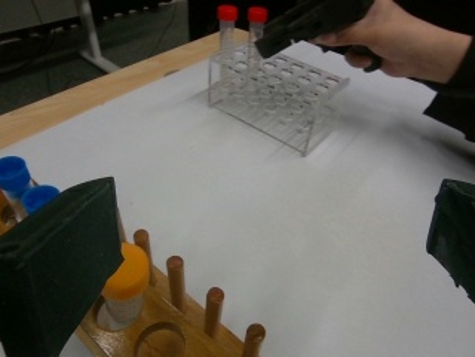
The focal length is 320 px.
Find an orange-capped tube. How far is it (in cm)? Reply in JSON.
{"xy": [126, 284], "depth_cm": 12.6}
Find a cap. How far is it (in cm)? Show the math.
Pixel: (8, 170)
Edge pixels: (3, 159), (16, 190)
Apparent span = sqrt((16 - 3)^2 + (190 - 159)^2) = 34 px
True span ≈ 1.8 cm
Depth = focal length * true span / apparent span = 320 * 1.8 / 34 = 16.9 cm
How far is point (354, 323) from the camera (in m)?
0.247
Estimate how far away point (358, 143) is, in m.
0.412
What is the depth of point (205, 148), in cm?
38.1
